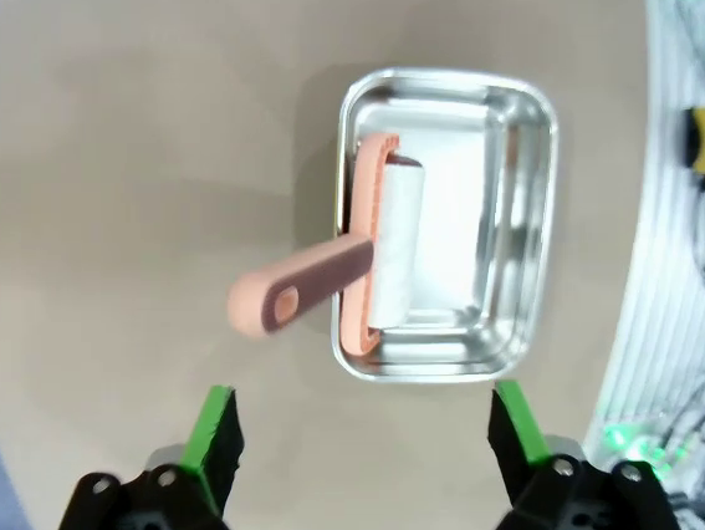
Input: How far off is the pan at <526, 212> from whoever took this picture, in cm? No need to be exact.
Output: 28 cm.
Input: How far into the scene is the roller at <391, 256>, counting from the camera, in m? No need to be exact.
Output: 0.26 m.
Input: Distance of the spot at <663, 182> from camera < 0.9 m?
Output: Yep.
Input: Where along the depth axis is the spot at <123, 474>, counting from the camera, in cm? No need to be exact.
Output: 35 cm.
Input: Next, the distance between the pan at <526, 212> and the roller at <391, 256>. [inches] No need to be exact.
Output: 4 in.
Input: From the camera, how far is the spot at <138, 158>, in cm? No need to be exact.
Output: 28 cm.
